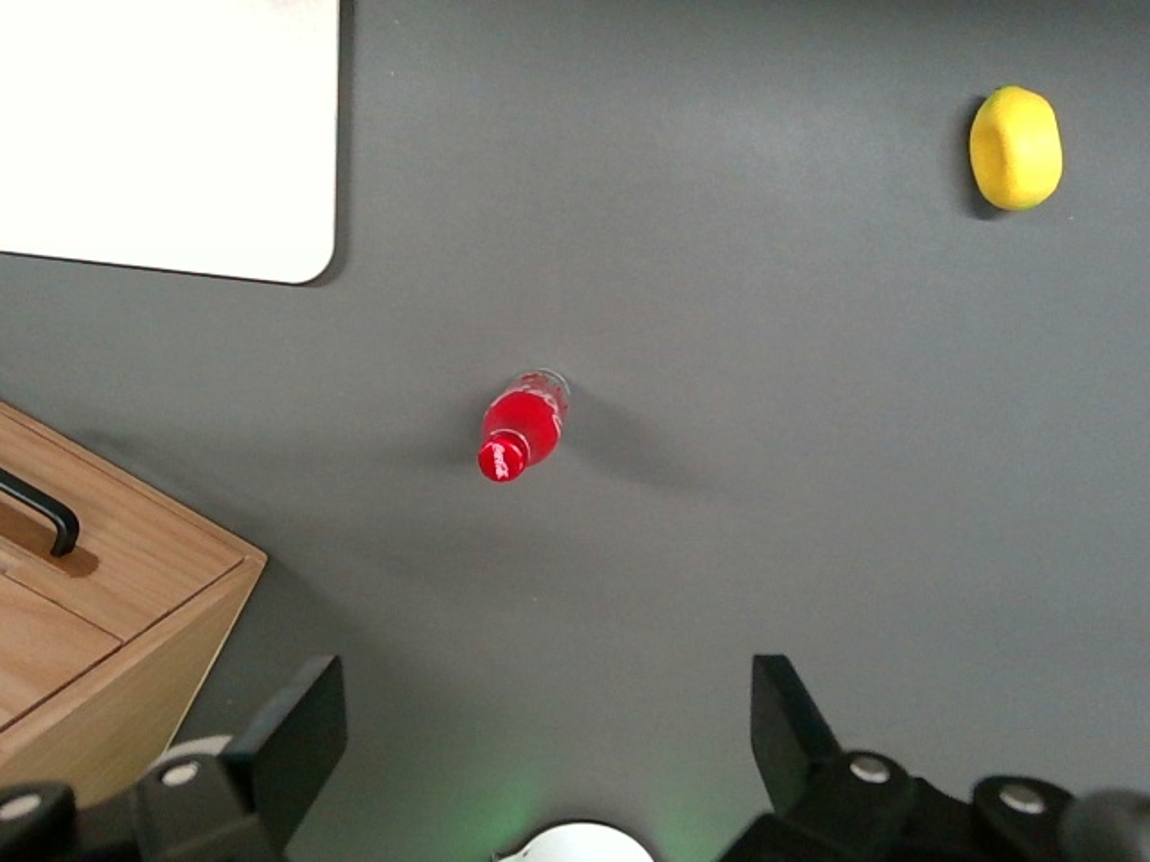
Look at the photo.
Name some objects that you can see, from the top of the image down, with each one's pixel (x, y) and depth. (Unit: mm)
1. white rectangular board: [176, 135], 550 mm
2. yellow lemon: [1016, 158], 482 mm
3. red soda bottle: [523, 424], 432 mm
4. wooden drawer cabinet: [106, 643], 456 mm

